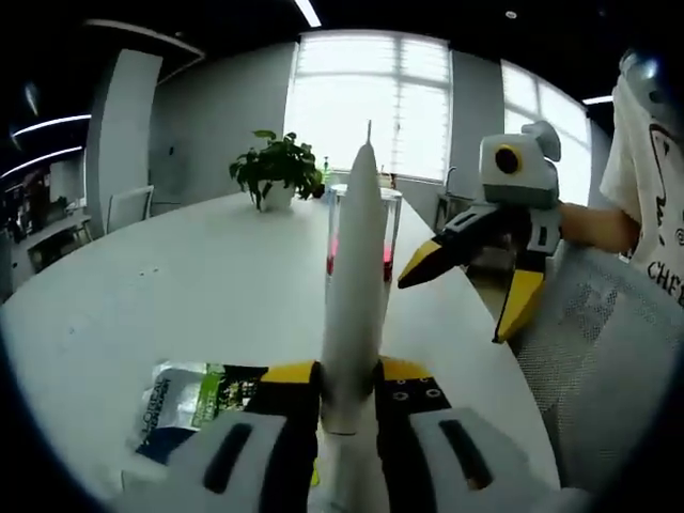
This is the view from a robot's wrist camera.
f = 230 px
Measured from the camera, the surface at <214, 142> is 2.16 m away.
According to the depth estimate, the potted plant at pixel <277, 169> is 0.76 m from the camera.
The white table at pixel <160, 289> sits 0.28 m from the camera.
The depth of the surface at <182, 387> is 0.14 m.
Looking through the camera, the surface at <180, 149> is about 2.18 m away.
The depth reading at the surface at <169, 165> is 2.26 m.
